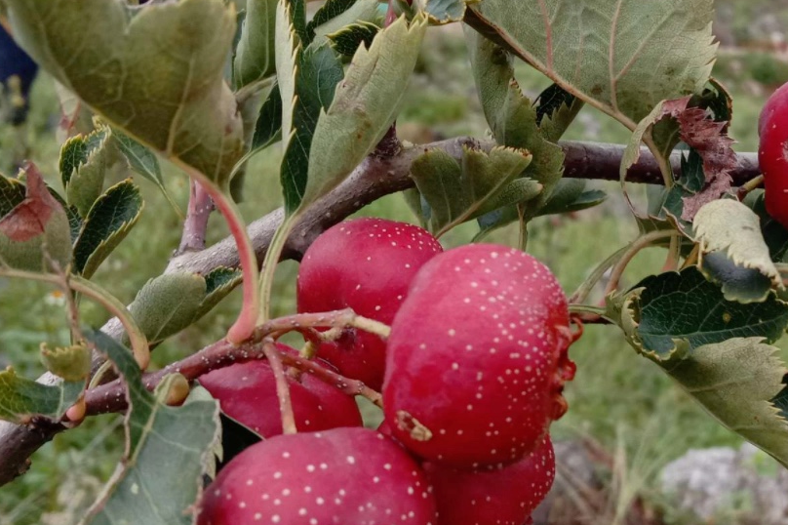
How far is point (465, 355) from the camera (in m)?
0.134
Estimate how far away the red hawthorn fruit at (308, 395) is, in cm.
15.2
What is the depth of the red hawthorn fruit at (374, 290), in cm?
16.0
